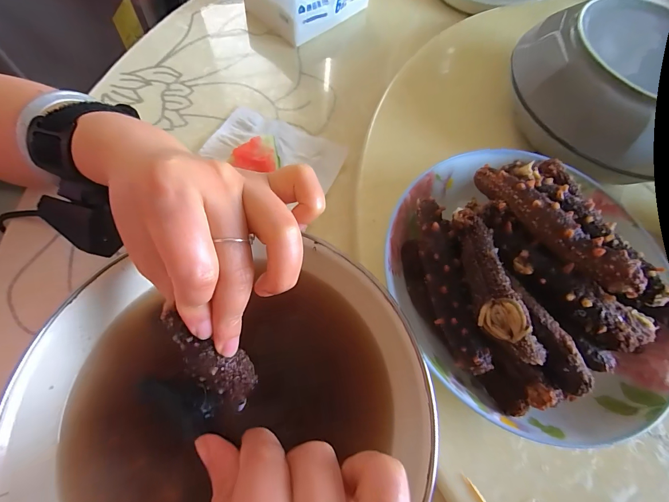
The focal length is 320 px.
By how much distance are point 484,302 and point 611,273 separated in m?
0.068

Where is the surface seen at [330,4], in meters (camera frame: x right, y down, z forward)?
(-0.005, -0.284, 0.374)

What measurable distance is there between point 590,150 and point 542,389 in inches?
7.49

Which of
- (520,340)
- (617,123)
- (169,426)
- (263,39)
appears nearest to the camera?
(520,340)

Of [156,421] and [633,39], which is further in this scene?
[633,39]

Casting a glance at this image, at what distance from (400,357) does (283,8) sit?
38.3 cm

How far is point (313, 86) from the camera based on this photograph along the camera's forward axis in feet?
1.179

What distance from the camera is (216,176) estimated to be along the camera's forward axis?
14.6 centimetres

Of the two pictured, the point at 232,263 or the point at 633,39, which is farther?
the point at 633,39

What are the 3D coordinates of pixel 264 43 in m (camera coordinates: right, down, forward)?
(-0.085, -0.252, 0.395)

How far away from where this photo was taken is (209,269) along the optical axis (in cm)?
13.9

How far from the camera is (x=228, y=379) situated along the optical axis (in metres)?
0.177

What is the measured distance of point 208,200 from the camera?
142 millimetres

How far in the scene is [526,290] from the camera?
7.50 inches

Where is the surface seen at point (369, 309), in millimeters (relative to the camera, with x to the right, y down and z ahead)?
(21, 36, 200)

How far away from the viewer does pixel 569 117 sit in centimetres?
24.9

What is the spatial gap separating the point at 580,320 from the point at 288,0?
39.9 centimetres

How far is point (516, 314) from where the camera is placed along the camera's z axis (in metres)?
0.171

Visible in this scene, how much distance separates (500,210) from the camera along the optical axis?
0.645 feet

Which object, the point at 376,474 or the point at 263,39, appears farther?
the point at 263,39

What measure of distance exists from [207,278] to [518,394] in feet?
0.588

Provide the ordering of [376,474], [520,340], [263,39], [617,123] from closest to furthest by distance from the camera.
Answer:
[376,474]
[520,340]
[617,123]
[263,39]

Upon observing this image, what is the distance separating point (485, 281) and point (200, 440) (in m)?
0.166
